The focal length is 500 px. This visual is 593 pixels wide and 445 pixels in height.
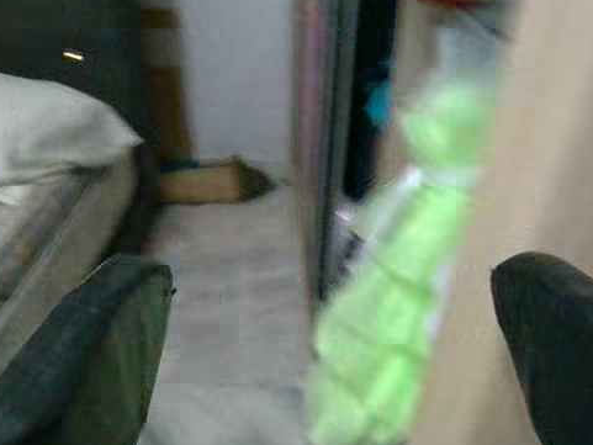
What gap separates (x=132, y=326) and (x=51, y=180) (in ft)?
3.371

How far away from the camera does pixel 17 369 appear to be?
60mm

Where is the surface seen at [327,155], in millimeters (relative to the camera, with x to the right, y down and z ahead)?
(60, -130, 994)

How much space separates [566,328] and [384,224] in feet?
2.084

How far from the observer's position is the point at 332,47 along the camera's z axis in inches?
35.69

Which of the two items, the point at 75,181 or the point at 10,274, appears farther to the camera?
the point at 75,181

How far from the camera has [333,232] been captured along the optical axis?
105.1 cm

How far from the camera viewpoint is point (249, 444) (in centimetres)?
92.7

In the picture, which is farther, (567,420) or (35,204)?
(35,204)

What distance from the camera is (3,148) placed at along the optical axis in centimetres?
93.5

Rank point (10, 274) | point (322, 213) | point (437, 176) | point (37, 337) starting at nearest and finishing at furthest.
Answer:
point (37, 337)
point (437, 176)
point (10, 274)
point (322, 213)

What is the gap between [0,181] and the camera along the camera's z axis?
3.037ft

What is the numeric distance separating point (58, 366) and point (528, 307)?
0.076m

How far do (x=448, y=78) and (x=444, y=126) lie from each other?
56mm

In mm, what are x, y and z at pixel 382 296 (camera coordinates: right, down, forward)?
(116, 100, 677)

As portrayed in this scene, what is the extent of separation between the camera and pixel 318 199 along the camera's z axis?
1.034 metres

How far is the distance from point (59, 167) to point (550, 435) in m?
1.076

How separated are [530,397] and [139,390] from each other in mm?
70

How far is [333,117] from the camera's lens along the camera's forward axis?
0.962m

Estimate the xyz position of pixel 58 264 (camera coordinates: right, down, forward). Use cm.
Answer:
(-44.1, 7.8, 93.1)

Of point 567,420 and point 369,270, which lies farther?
point 369,270

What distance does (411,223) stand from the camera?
658 millimetres

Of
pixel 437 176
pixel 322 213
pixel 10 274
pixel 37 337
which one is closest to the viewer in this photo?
pixel 37 337
